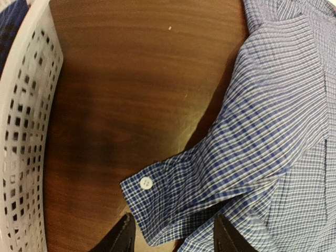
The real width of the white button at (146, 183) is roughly 0.013 m.
